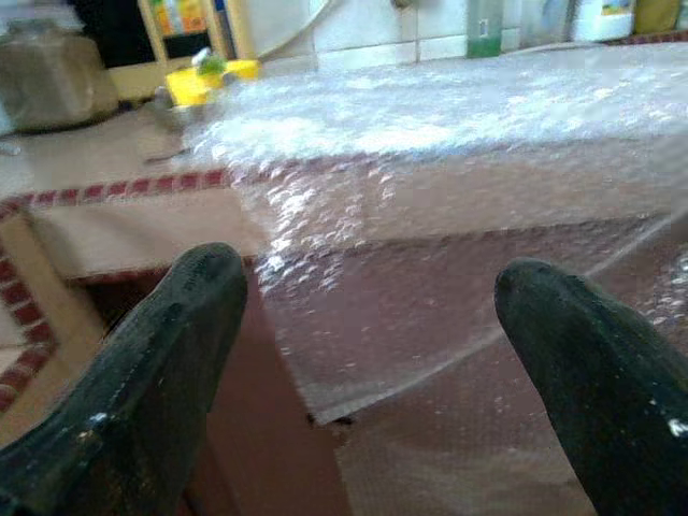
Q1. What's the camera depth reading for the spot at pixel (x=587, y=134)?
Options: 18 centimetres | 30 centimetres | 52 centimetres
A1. 30 centimetres

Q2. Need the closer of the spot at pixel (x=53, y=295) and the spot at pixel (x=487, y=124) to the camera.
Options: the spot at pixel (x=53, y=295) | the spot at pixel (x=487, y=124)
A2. the spot at pixel (x=487, y=124)

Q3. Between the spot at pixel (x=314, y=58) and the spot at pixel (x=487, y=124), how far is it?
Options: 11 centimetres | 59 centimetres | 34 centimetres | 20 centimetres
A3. 59 centimetres

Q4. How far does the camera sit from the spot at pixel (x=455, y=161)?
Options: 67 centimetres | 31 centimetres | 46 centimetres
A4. 31 centimetres

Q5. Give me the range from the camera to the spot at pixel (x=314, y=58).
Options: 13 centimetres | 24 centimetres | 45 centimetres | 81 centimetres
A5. 81 centimetres

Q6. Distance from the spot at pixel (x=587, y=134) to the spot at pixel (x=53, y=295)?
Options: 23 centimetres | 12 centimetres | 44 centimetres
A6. 44 centimetres

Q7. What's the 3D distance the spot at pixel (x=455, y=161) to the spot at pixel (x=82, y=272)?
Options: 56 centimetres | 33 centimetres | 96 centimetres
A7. 33 centimetres

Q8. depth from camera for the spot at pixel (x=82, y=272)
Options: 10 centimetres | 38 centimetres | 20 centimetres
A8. 38 centimetres

